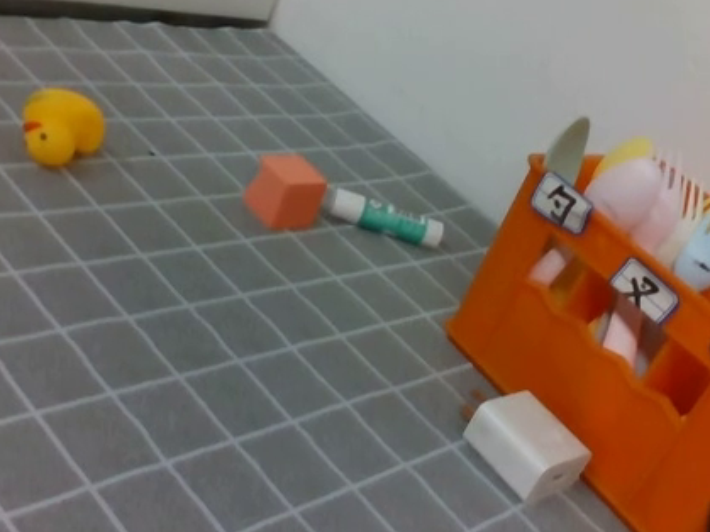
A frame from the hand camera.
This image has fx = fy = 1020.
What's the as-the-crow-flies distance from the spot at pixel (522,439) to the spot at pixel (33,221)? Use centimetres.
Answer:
29.6 centimetres
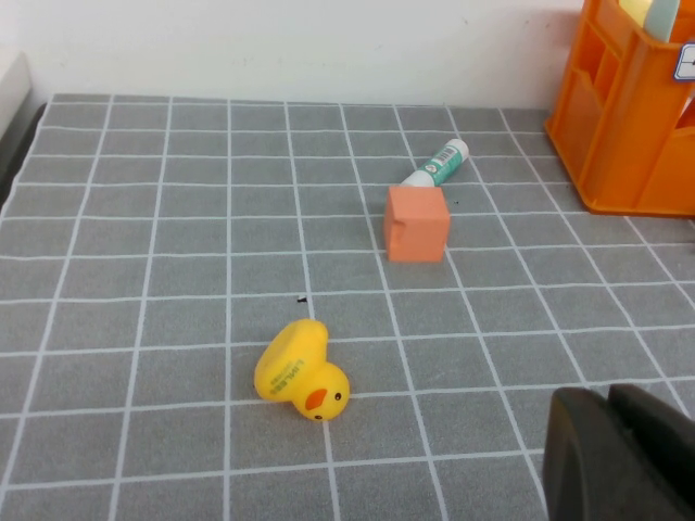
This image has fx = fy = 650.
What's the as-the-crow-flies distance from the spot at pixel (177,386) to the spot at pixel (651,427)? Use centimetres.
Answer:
28.8 centimetres
